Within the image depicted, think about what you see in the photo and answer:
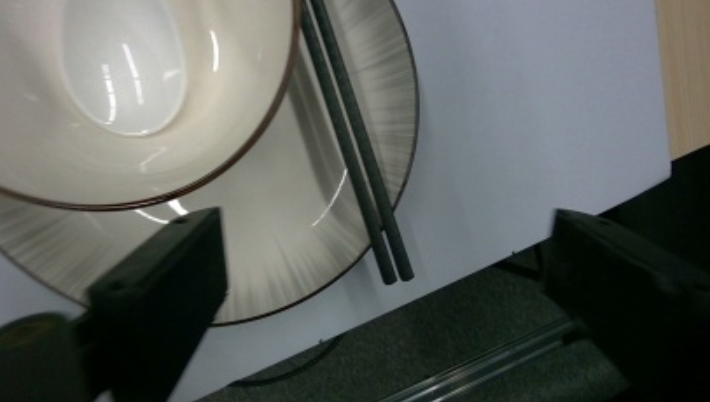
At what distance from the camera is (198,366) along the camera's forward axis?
195 millimetres

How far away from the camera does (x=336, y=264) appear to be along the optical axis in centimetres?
17.3

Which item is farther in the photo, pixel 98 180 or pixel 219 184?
pixel 219 184

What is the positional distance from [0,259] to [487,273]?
0.96m

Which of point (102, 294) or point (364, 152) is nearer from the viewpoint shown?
point (102, 294)

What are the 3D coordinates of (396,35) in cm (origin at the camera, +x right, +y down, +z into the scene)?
(1.7, -7.0, 16.1)

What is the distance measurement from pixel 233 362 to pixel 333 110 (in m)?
0.14

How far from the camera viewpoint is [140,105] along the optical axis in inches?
5.78

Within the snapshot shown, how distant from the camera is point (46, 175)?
0.12 metres

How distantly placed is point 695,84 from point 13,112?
363 mm

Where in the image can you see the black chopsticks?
(355,151)

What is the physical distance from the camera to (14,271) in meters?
0.17

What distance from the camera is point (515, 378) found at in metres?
1.05

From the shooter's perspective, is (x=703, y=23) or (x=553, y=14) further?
(x=703, y=23)

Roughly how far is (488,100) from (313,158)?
101 mm

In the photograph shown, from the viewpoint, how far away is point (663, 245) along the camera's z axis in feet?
1.79

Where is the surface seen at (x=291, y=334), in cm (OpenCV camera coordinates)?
(-3.4, 7.2, 20.3)

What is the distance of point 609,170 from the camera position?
0.23 metres
